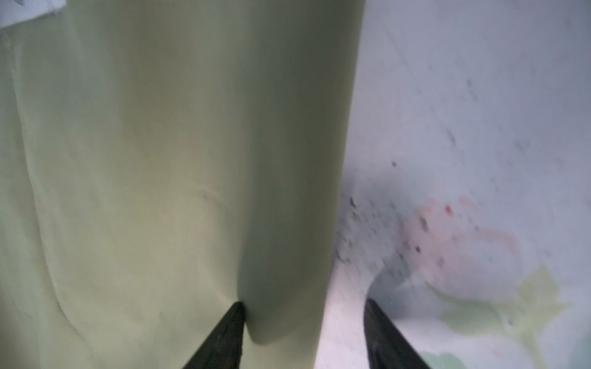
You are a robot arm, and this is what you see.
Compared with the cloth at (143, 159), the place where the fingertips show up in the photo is lower.
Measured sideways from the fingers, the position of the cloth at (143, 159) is 7.4cm left.
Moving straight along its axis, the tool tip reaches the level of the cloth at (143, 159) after 3.0cm.
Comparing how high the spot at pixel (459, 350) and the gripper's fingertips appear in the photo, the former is lower.
